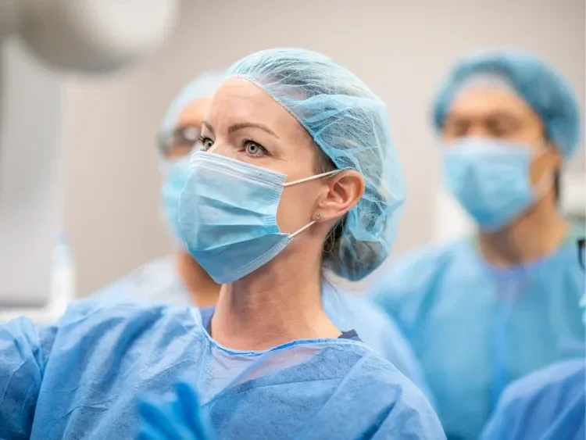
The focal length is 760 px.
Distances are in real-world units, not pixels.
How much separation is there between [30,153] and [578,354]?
1.79m

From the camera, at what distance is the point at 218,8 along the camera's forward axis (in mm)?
3533

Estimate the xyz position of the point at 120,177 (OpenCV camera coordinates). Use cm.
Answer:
(-81, -20, 357)

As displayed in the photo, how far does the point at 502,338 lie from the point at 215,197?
56.3 inches

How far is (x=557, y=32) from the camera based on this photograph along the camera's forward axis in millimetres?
3357

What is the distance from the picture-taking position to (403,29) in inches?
138

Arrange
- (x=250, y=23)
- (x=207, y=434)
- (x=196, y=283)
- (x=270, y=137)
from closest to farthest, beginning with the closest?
(x=207, y=434)
(x=270, y=137)
(x=196, y=283)
(x=250, y=23)

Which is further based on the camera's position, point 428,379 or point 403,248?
point 403,248

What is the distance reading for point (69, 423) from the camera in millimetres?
1242

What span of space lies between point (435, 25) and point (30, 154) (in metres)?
1.97

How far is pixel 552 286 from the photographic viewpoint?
242cm

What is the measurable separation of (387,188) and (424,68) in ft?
7.56

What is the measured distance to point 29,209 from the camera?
7.73ft

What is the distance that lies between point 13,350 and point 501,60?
6.41ft

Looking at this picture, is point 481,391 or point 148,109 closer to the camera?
point 481,391

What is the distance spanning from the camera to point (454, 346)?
2.44m

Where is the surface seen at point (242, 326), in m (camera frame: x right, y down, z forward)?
(-0.09, 0.18, 1.29)

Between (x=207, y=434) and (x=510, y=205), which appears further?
(x=510, y=205)

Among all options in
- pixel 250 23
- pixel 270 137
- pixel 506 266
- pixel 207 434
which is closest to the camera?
pixel 207 434

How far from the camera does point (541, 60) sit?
2.62m

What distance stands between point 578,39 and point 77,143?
2.31 meters

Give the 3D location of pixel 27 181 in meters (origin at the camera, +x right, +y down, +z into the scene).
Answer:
(-0.83, -0.12, 2.36)

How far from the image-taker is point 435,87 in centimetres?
350
